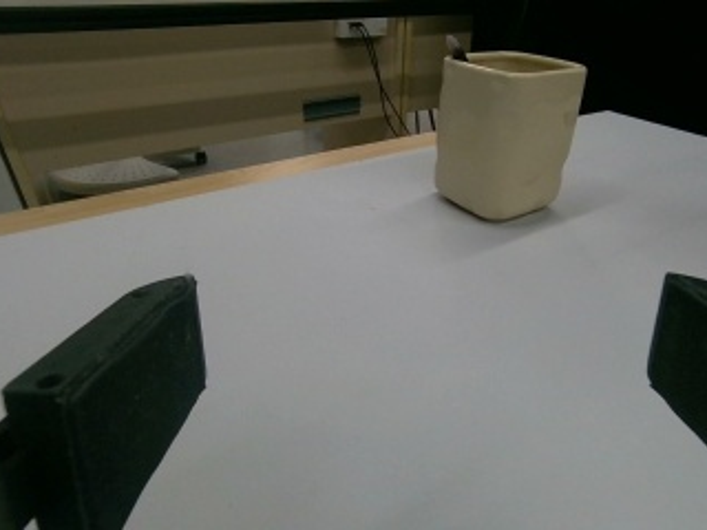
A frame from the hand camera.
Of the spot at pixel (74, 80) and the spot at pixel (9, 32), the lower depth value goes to the spot at pixel (9, 32).
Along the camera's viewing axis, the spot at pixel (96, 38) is 116cm out.
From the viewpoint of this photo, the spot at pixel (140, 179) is 174cm away.
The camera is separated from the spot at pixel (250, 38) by 135cm.
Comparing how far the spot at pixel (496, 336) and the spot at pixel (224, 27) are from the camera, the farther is the spot at pixel (224, 27).
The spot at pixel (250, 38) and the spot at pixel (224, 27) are 8cm apart.
